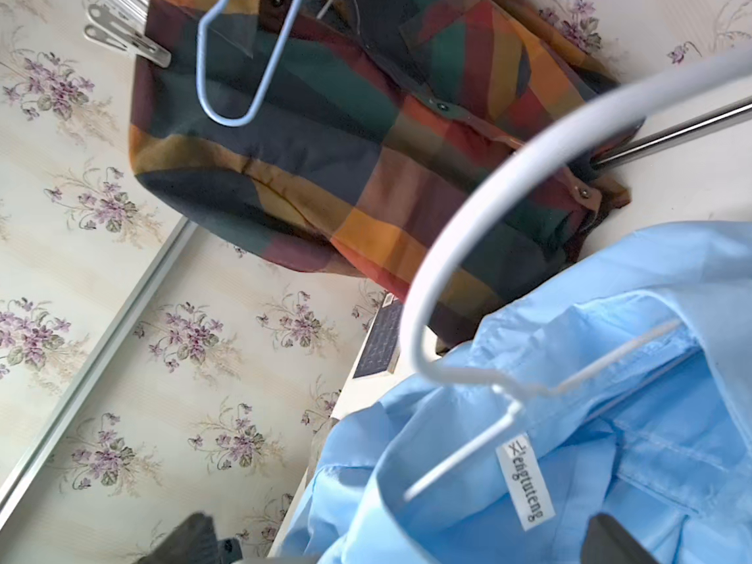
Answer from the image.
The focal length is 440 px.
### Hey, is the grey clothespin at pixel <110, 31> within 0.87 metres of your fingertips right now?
yes

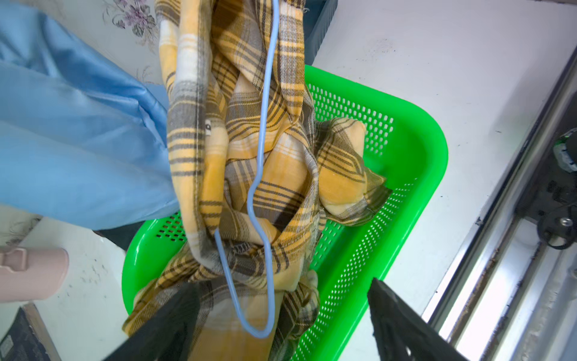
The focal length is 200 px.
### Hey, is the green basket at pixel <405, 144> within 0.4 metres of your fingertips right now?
yes

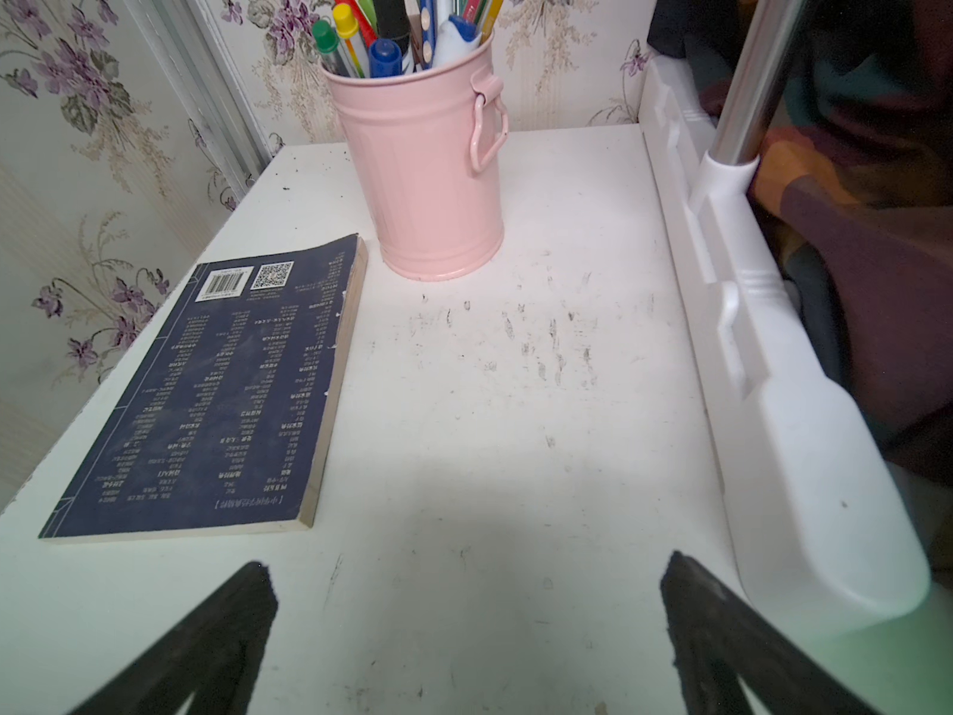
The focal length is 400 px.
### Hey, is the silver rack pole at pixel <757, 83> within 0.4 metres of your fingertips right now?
yes

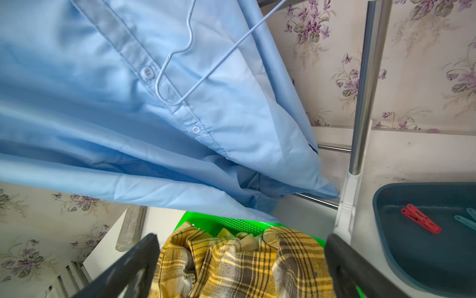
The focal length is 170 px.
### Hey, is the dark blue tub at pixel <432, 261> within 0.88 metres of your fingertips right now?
yes

